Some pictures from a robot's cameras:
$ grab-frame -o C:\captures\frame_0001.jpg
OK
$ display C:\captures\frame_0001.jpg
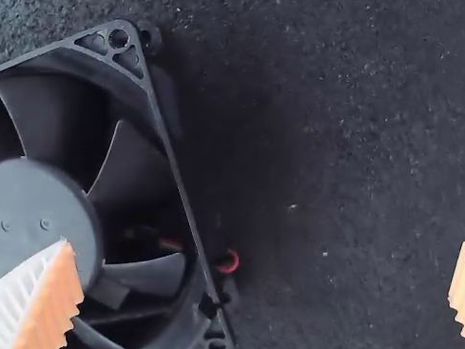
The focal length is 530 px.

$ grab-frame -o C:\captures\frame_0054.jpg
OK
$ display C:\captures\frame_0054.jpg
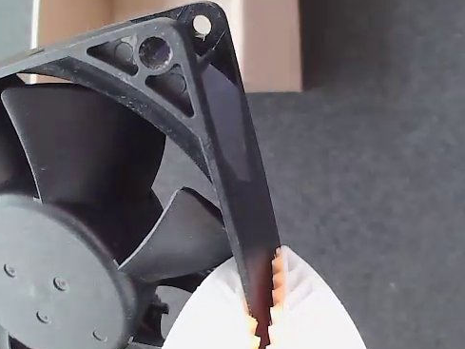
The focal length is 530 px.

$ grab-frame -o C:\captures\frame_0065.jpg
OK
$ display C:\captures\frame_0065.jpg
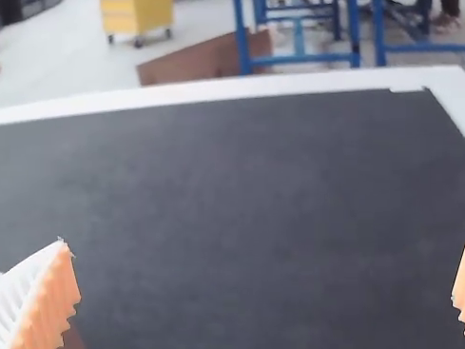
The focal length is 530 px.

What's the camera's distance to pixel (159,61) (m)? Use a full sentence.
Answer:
From the lens, pixel (159,61) is about 2.789 m away.
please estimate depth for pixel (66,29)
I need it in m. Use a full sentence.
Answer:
Pixel (66,29) has a depth from the camera of 5.874 m.
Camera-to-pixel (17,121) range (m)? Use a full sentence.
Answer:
The depth at pixel (17,121) is 1.038 m.
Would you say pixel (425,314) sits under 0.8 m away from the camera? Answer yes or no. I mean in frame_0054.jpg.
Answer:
yes
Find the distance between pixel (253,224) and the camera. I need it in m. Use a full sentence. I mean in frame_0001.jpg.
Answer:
Pixel (253,224) has a depth from the camera of 0.160 m.
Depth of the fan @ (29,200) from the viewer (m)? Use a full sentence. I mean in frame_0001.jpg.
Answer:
The fan @ (29,200) has a depth from the camera of 0.129 m.
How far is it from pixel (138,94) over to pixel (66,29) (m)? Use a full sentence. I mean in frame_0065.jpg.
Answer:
From pixel (138,94) to pixel (66,29) it is 5.398 m.
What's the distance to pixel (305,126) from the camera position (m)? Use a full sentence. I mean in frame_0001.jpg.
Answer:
Pixel (305,126) has a depth from the camera of 0.151 m.
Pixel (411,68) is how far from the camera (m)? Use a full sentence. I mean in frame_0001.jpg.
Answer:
The range from the camera to pixel (411,68) is 0.145 m.
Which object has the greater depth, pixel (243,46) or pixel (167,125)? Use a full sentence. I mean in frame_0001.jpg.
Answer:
Of pixel (243,46) and pixel (167,125), the one with the larger depth is pixel (243,46).
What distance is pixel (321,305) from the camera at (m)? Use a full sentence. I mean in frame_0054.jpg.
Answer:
Pixel (321,305) is at a depth of 0.123 m.
